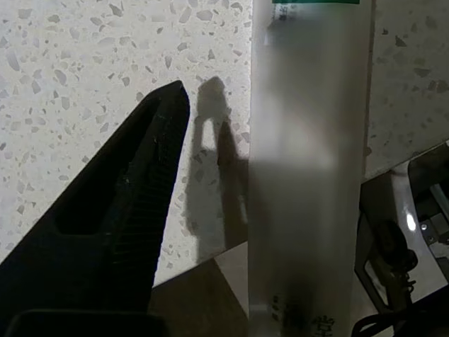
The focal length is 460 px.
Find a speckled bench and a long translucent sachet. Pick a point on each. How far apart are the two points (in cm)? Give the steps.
Speckled bench: at (16, 75), depth ≈ 16.4 cm
Long translucent sachet: at (312, 75), depth ≈ 13.5 cm
Difference across the image ≈ 10.5 cm
Depth difference = 16.4 − 13.5 = 2.9 cm
Total distance = √(difference across the image² + depth difference²) = √(10.5² + 2.9²) = 10.9 cm
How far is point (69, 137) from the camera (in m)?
0.165
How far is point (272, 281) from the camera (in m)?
0.099
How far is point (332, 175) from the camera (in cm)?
13.4
